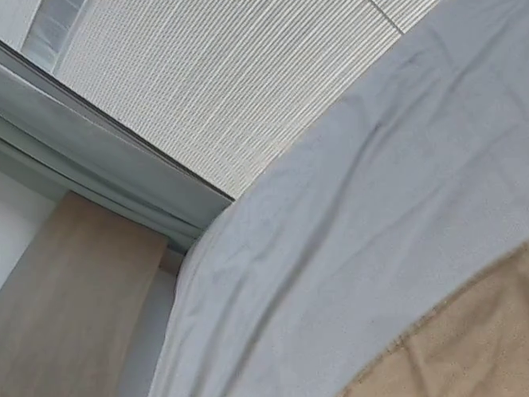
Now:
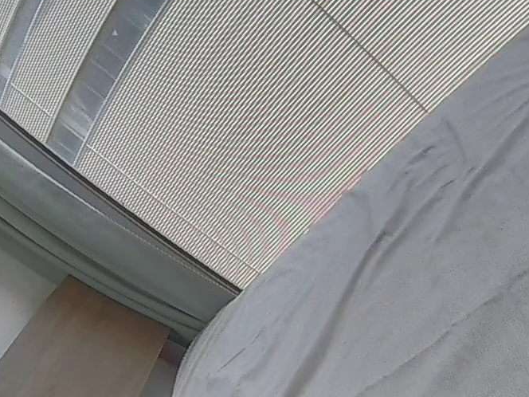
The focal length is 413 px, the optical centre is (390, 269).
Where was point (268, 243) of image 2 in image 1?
[255, 155]
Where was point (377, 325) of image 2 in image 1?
[378, 192]
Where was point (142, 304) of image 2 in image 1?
[141, 214]
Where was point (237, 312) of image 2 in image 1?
[236, 215]
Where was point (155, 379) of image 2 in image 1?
[157, 287]
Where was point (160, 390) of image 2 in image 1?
[162, 297]
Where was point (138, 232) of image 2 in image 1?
[136, 145]
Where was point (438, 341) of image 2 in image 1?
[432, 193]
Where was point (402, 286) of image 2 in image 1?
[399, 161]
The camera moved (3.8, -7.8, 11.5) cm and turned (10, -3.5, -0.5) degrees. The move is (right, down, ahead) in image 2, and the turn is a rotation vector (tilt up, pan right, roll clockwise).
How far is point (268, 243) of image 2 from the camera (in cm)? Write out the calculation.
Match in image 1: (255, 155)
Lens distortion: too large to triangulate
Estimated depth ≈ 125.1 cm
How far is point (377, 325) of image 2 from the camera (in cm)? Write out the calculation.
Match in image 1: (378, 192)
Lens distortion: small
With the camera's turn undone = (378, 192) rotated by (-10, 3.5, 0.5) degrees = (404, 265)
Disparity in y = 265 − 325 = -60 px
Pixels from centre = 265 − 269 = -4 px
Depth = (focal length × move down − pixels from centre × move ahead) ÷ disparity = (413 × (-7.8) − (-4) × 11.5) ÷ (-60) = (-3221.4 − (-46)) ÷ (-60) = -3175.4 ÷ (-60) = 52.9 cm
